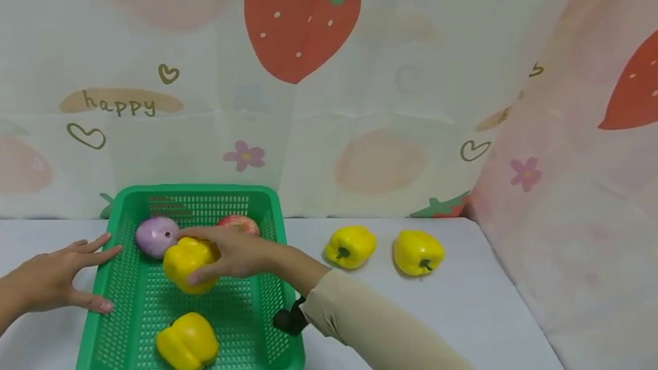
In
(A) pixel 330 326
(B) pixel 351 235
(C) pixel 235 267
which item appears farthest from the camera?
(B) pixel 351 235

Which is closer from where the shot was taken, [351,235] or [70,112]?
[70,112]

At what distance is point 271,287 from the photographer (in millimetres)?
645

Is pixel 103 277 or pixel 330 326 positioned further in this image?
pixel 103 277

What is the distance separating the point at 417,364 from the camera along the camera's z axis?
0.34 meters

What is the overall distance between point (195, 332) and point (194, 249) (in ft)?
0.41

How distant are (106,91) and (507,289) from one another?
0.74 m

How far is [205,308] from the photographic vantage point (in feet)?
2.02

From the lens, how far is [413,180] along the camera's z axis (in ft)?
2.46

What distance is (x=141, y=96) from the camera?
1.639 ft

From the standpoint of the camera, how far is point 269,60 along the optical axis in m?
0.51

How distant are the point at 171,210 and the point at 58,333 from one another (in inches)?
10.26

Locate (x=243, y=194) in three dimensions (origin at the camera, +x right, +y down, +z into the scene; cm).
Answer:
(-14.9, 1.9, 68.8)

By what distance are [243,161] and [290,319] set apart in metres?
0.31

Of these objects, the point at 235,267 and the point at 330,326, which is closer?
the point at 330,326

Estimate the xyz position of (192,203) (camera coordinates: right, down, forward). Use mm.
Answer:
(-237, 35, 670)

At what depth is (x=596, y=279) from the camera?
0.63 m

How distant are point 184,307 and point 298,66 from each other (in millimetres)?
449

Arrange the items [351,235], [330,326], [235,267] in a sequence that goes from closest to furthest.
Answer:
1. [330,326]
2. [235,267]
3. [351,235]

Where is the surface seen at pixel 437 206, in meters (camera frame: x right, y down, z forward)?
(0.208, 0.047, 0.823)

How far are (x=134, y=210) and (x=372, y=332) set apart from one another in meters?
0.46

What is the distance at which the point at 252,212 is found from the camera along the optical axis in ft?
2.30

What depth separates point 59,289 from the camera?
42.1cm
